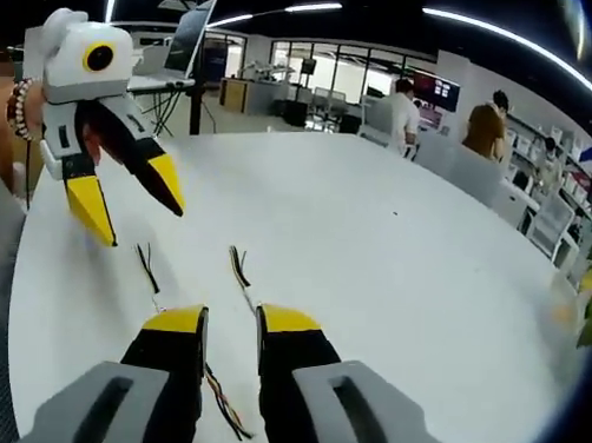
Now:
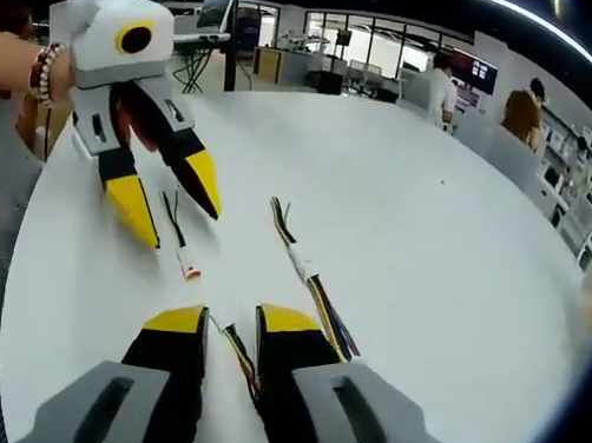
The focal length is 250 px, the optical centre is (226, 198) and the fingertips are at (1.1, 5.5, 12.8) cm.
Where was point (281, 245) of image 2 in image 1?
[237, 287]
